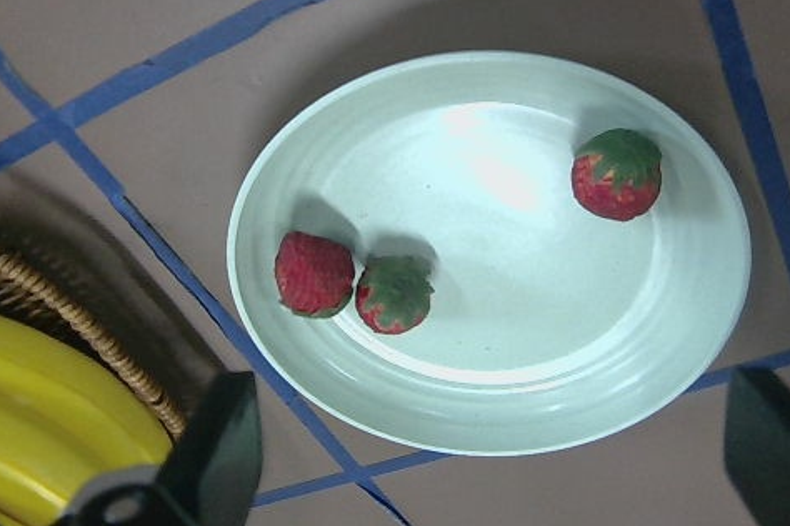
the strawberry located at (x=615, y=177) distance from fingertips	0.120 metres
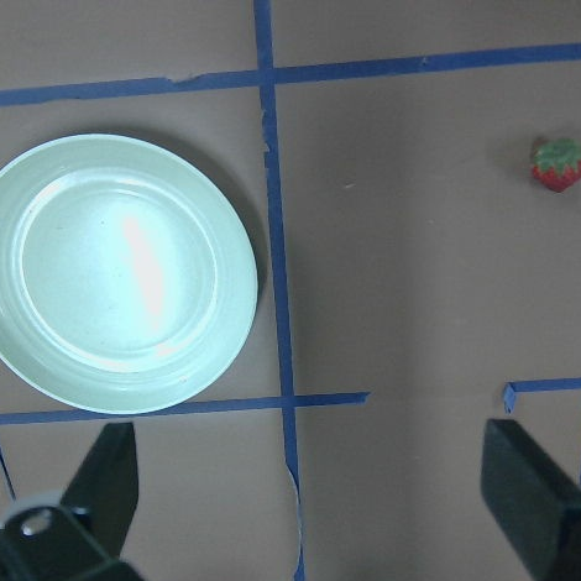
the strawberry distance from fingertips	0.287 metres
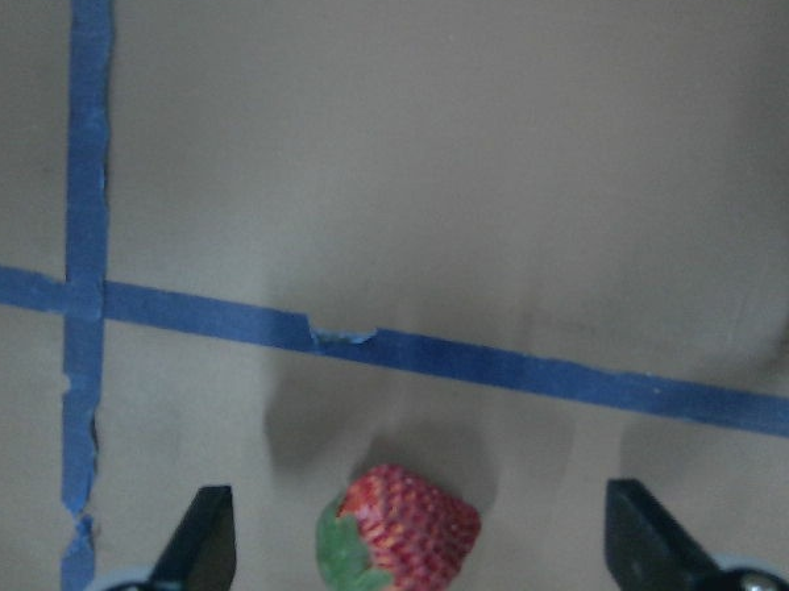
the strawberry distance from fingertips	0.030 metres
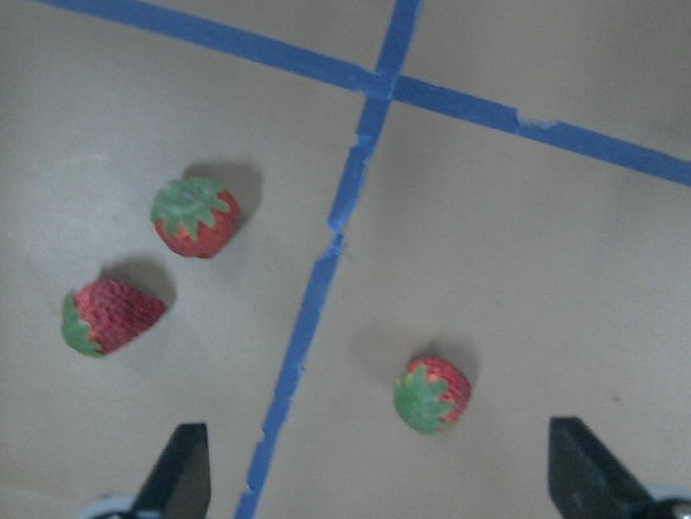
the strawberry located at (x=107, y=313) distance from fingertips	0.118 metres
